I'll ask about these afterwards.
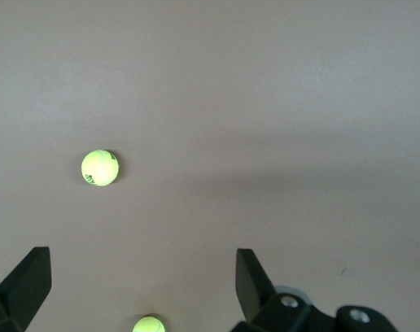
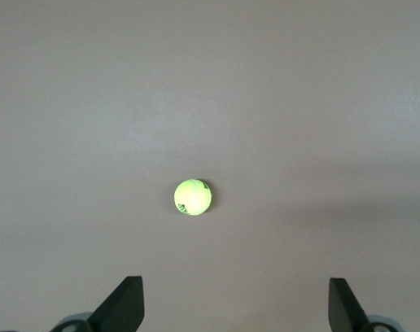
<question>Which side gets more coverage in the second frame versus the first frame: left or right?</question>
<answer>left</answer>
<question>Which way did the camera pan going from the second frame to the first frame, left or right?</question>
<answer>right</answer>
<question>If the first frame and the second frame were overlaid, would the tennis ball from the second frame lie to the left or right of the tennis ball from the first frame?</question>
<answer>right</answer>
